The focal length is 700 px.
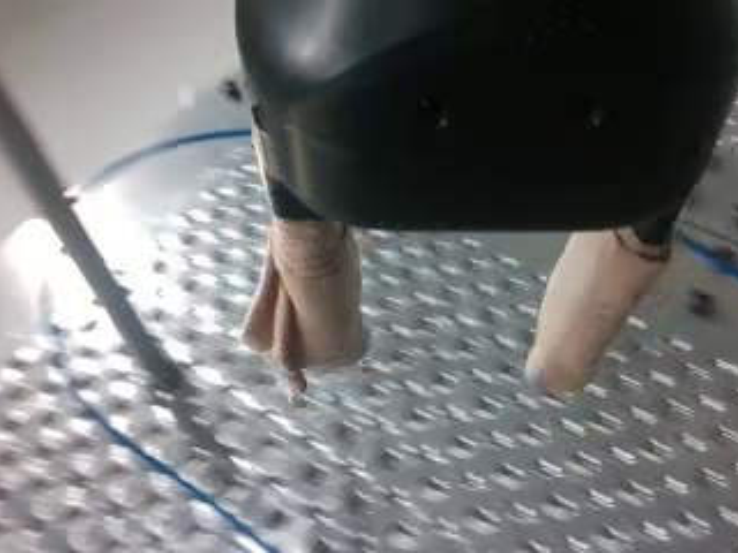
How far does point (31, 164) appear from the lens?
0.200 m

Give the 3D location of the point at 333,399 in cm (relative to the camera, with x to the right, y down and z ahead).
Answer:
(-1.4, 4.9, 28.0)

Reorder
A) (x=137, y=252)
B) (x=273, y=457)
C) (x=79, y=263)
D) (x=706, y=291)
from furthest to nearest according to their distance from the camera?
1. (x=137, y=252)
2. (x=706, y=291)
3. (x=273, y=457)
4. (x=79, y=263)

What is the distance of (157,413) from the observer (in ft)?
0.928

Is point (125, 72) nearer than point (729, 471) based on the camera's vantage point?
No

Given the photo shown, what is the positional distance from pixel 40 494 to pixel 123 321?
7.2cm

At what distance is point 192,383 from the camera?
29.0 centimetres

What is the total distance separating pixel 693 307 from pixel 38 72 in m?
0.396

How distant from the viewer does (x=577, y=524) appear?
0.781 ft

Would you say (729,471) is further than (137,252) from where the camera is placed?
No

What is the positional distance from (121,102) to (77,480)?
23.4 cm

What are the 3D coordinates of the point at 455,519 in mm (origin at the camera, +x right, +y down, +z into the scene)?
(30, 86, 244)

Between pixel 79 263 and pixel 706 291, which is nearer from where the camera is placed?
pixel 79 263

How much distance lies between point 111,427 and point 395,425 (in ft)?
0.365

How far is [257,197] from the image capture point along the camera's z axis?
0.359 metres

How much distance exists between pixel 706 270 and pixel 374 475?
17.3 centimetres

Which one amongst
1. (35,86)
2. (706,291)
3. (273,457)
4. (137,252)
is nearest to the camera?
(273,457)

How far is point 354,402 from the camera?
0.913ft

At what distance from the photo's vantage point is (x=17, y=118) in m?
0.191

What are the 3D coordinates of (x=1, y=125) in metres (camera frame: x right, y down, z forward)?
(-0.095, -0.039, 0.190)

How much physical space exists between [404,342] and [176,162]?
0.168 m

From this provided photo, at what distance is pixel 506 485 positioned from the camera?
25.0cm

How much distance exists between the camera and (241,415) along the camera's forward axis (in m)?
0.279
